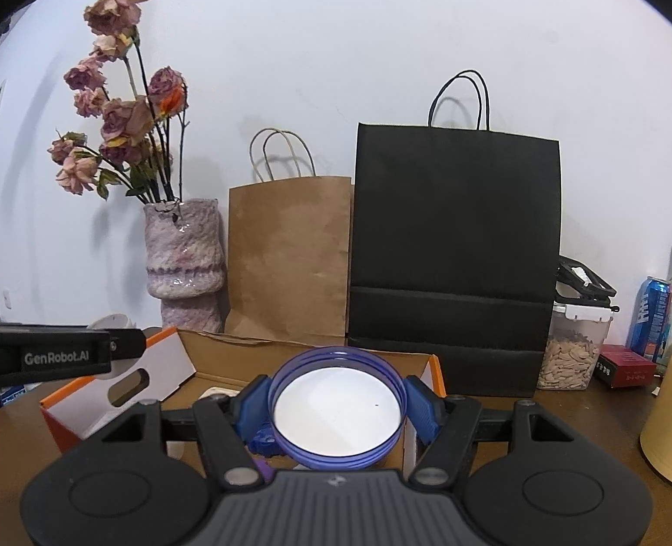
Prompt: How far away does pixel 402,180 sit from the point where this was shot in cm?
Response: 35.6 centimeters

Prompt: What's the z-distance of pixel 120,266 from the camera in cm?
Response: 62.2 centimeters

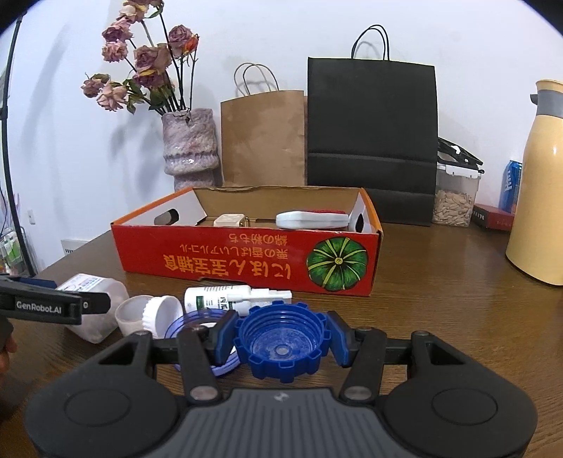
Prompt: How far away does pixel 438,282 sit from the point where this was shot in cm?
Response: 27.6 centimeters

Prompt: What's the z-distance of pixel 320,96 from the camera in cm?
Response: 42.0 centimeters

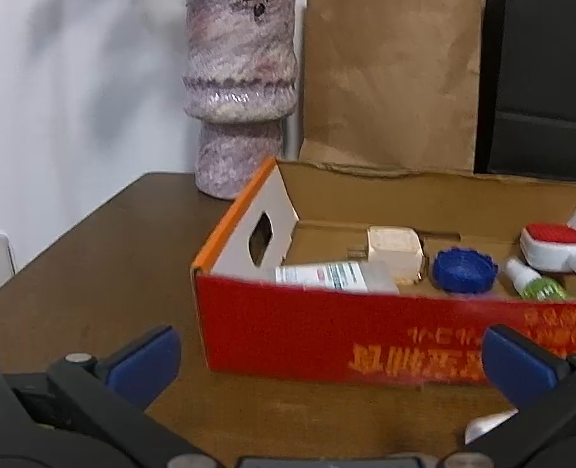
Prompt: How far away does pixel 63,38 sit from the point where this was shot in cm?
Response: 61.4 centimeters

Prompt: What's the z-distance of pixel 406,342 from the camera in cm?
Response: 24.7 centimeters

